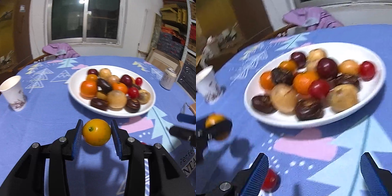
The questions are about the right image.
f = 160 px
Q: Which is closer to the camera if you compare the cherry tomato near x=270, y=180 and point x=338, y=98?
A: The cherry tomato near x=270, y=180
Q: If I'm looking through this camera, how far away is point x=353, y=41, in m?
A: Around 0.404 metres
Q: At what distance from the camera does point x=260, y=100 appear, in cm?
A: Around 25.0 centimetres
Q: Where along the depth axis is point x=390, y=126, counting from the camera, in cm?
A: Around 17.9 centimetres
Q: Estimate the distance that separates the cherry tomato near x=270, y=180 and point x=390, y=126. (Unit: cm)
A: Around 17.0 centimetres
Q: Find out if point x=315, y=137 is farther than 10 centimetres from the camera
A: Yes
